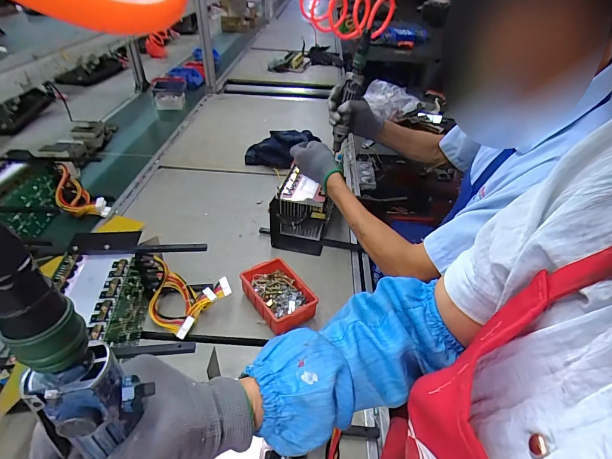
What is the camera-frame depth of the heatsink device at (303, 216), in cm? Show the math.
Edges: (295, 166), (295, 252)
Real size across the line of sight ~ 21.3 cm
Apparent size = 252 - 166 = 86 px
Focal length ~ 350 px
Distance = focal length * real size / apparent size = 350 * 21.3 / 86 = 86.7 cm
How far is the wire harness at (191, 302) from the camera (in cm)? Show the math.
Edges: (153, 266), (231, 291)
Real size across the line of sight ~ 15.6 cm
Apparent size = sqrt((231 - 153)**2 + (291 - 266)**2) = 82 px
Distance = focal length * real size / apparent size = 350 * 15.6 / 82 = 66.6 cm
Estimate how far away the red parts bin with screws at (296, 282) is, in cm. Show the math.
Edges: (257, 264), (302, 324)
Real size across the line of sight ~ 15.0 cm
Apparent size = sqrt((302 - 257)**2 + (324 - 264)**2) = 75 px
Distance = focal length * real size / apparent size = 350 * 15.0 / 75 = 70.0 cm
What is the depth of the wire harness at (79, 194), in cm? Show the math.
Edges: (57, 165), (110, 211)
Real size across the line of sight ~ 18.6 cm
Apparent size = sqrt((110 - 57)**2 + (211 - 165)**2) = 70 px
Distance = focal length * real size / apparent size = 350 * 18.6 / 70 = 93.0 cm
